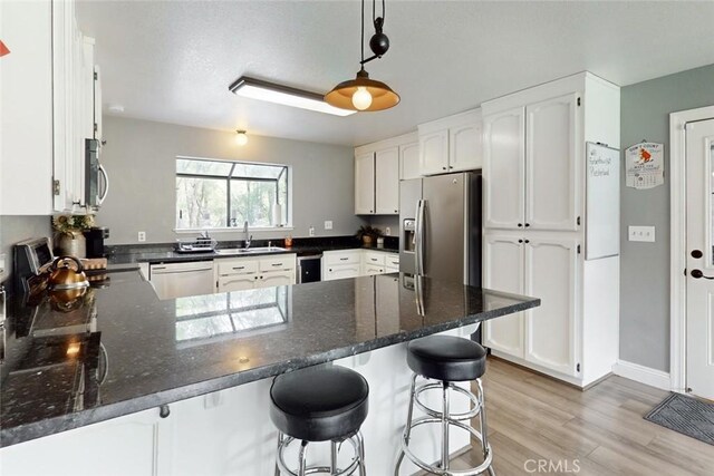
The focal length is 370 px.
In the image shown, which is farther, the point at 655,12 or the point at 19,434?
the point at 655,12

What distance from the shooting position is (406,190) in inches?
155

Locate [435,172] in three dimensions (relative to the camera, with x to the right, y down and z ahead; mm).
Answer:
(838, -701, 3967)

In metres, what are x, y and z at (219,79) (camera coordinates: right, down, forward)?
(-1.01, -1.17, 2.74)

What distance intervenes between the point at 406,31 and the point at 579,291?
85.4 inches

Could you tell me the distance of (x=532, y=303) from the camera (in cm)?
147

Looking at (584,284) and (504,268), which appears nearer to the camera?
(584,284)

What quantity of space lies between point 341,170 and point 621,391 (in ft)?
13.0

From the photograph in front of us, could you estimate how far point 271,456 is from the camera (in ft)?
4.37

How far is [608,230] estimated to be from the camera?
9.36 ft

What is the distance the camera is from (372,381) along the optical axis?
1.64 m

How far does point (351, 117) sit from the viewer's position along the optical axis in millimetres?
3816

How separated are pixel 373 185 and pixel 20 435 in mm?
4622

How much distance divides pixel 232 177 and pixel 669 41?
13.6 ft

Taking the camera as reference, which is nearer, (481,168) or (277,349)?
(277,349)

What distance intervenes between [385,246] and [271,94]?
279cm

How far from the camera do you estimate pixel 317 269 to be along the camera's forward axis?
176 inches

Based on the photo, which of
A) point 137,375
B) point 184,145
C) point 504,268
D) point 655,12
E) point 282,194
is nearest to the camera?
point 137,375

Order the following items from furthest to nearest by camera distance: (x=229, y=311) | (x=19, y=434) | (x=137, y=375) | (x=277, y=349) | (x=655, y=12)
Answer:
(x=655, y=12) → (x=229, y=311) → (x=277, y=349) → (x=137, y=375) → (x=19, y=434)

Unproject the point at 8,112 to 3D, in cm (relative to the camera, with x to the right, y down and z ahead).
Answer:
(-91, -33, 98)

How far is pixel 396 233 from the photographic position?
5090mm

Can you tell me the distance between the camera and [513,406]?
2.51 meters

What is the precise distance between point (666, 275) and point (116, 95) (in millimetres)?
4515
